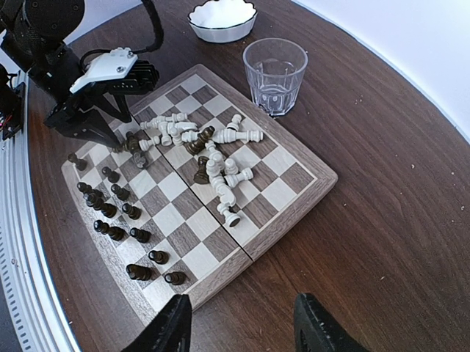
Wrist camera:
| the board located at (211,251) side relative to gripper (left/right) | left |
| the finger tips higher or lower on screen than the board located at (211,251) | lower |
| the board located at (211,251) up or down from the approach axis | down |
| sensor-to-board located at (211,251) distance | 26.0 centimetres |
